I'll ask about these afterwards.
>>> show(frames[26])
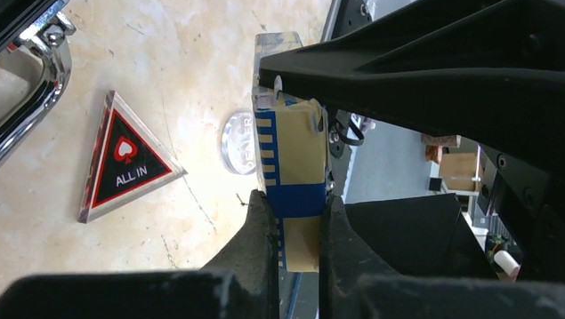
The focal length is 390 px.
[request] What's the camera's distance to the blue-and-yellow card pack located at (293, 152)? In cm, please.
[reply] 11.6 cm
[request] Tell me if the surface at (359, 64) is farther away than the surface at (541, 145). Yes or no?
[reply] yes
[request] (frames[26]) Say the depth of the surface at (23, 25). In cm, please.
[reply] 14.5 cm
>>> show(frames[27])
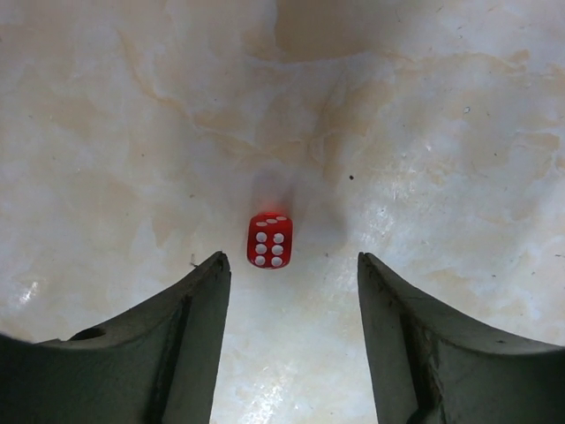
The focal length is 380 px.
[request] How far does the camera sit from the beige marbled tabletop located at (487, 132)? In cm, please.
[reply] 15.0 cm
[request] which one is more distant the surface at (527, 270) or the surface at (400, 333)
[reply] the surface at (527, 270)
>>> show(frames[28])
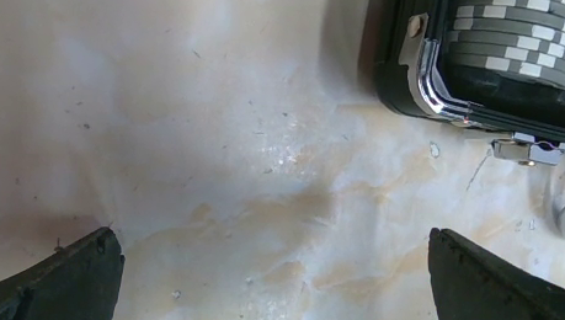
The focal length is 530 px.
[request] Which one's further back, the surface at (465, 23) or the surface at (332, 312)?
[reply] the surface at (332, 312)
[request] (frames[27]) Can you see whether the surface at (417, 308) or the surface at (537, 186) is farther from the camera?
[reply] the surface at (537, 186)
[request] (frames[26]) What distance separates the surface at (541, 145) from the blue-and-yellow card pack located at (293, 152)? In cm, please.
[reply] 6.4 cm
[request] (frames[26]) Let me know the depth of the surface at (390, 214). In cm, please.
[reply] 16.2 cm
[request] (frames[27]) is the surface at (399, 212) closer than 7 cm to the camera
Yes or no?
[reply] no
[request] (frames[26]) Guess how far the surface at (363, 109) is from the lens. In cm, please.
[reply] 10.2 cm
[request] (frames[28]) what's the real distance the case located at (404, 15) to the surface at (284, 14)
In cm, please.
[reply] 3.6 cm
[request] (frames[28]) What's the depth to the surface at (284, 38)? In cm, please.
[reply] 16.7 cm
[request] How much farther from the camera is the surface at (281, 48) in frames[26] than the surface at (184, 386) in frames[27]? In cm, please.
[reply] 7.0 cm
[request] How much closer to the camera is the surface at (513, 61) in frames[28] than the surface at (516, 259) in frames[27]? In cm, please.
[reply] 2.4 cm
